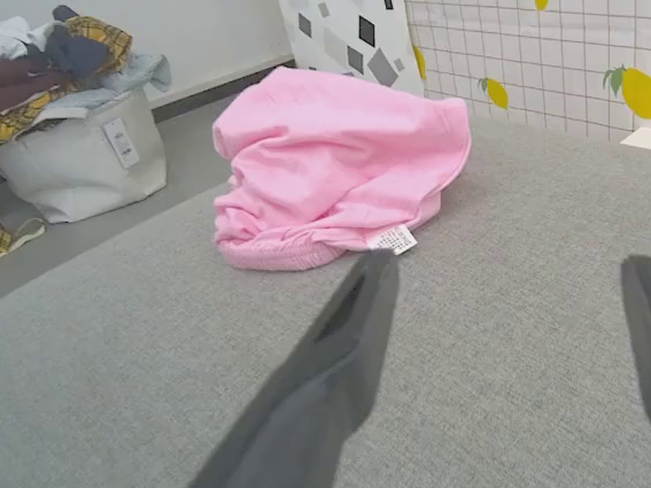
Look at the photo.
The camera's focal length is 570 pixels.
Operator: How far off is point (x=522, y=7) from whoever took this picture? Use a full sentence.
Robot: The camera sees point (x=522, y=7) at a depth of 97.4 cm.
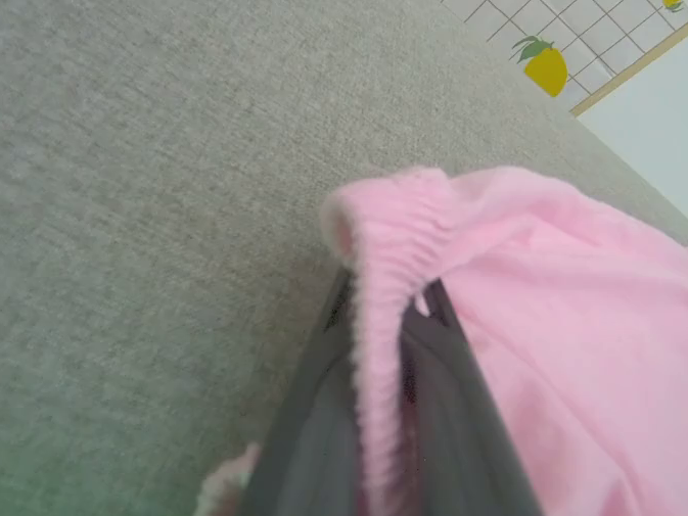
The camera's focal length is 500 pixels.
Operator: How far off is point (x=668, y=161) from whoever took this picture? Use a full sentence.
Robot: The camera sees point (x=668, y=161) at a depth of 104.1 cm.
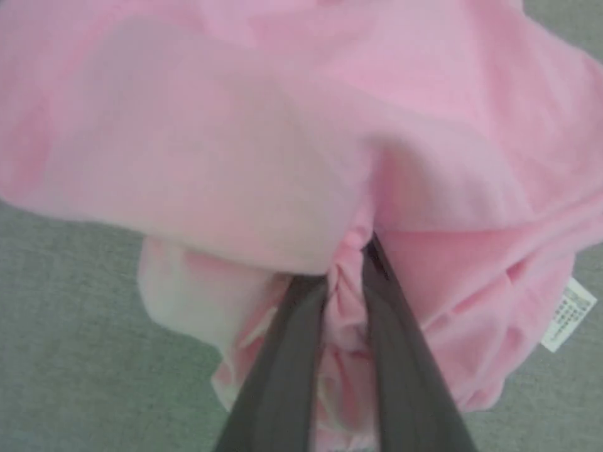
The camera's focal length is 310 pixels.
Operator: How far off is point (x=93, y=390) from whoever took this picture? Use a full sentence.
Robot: The camera sees point (x=93, y=390) at a depth of 12.5 cm.
